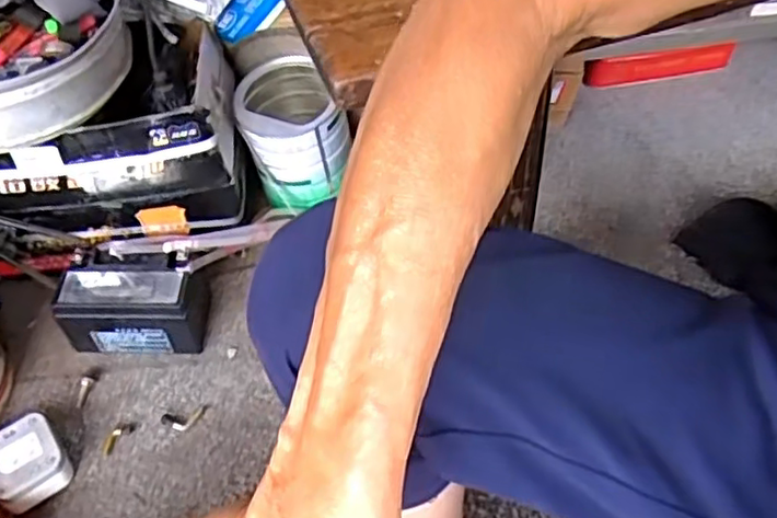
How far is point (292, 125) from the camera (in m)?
0.816
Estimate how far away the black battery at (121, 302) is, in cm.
78.8
